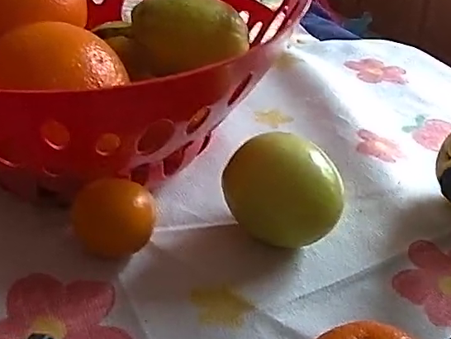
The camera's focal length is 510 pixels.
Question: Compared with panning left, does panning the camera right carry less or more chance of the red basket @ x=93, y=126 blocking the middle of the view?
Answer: less

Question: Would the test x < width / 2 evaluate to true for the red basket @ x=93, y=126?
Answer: yes

